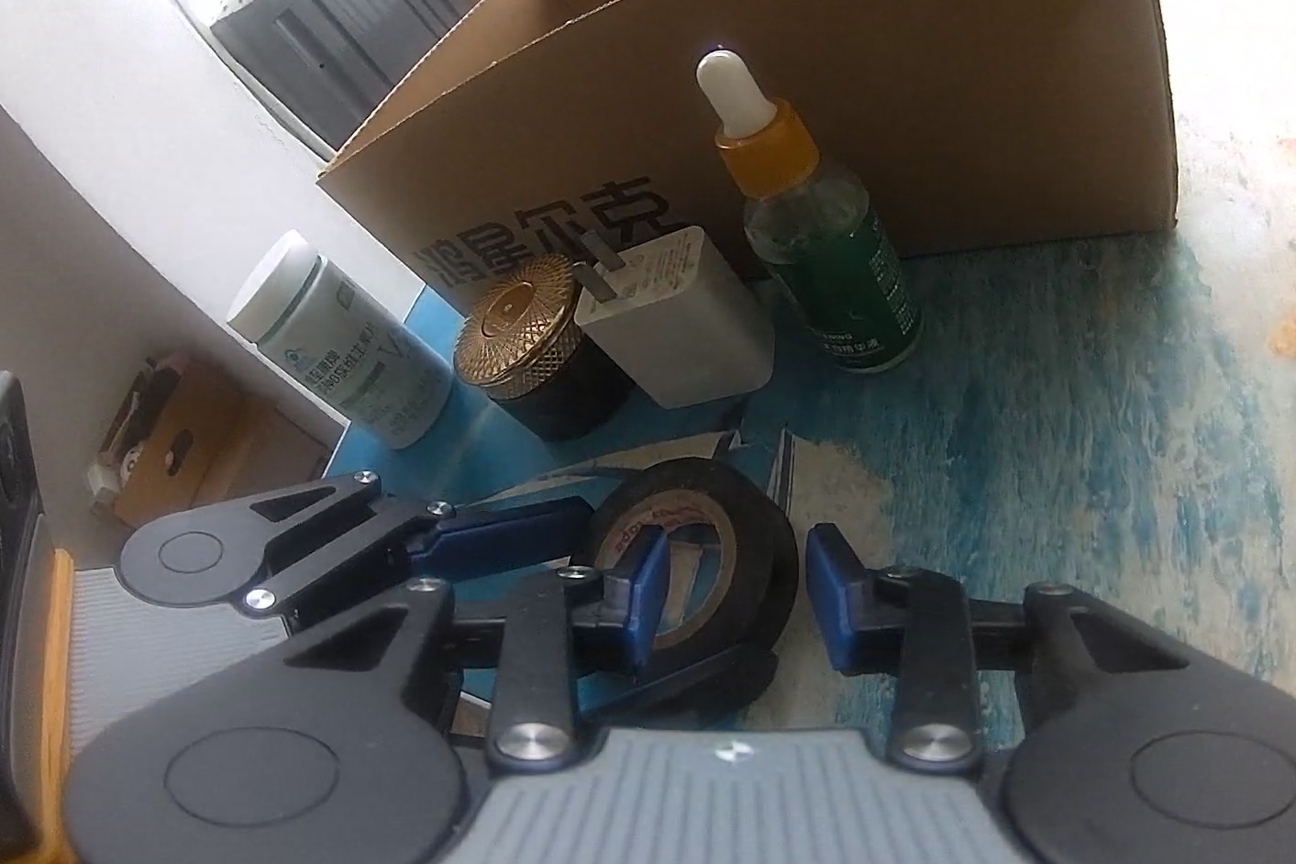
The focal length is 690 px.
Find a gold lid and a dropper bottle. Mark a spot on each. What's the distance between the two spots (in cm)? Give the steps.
Gold lid: pixel (519, 335), depth ≈ 21.9 cm
Dropper bottle: pixel (814, 232), depth ≈ 16.0 cm
Difference in the image plane ≈ 9.2 cm
Depth difference = 21.9 − 16.0 = 5.9 cm
Distance = √(difference in the image plane² + depth difference²) = √(9.2² + 5.9²) = 10.9 cm
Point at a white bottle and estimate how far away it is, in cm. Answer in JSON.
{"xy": [304, 315], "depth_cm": 24.5}
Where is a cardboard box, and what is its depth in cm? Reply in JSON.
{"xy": [962, 37], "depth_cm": 14.0}
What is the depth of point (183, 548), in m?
0.13
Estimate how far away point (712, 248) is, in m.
0.20
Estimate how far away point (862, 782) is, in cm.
5.3
